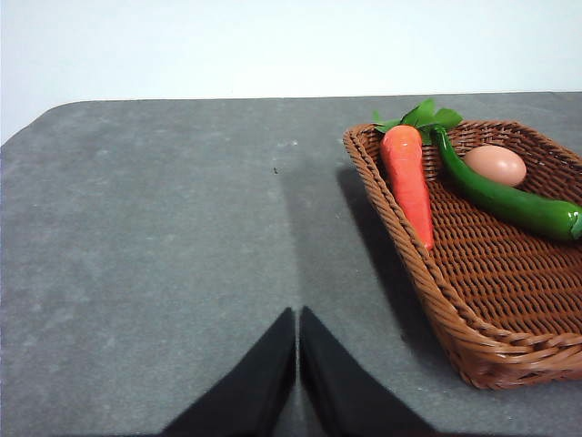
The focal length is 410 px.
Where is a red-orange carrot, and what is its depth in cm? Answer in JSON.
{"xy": [407, 178], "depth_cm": 35.3}
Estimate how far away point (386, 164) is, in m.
0.38
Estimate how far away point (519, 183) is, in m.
0.40
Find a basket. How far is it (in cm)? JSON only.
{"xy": [410, 263], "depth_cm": 24.1}
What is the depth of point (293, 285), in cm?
31.0
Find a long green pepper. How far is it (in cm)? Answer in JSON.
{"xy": [505, 201], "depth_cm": 35.6}
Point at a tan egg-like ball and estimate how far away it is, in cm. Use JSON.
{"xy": [495, 165], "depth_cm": 39.1}
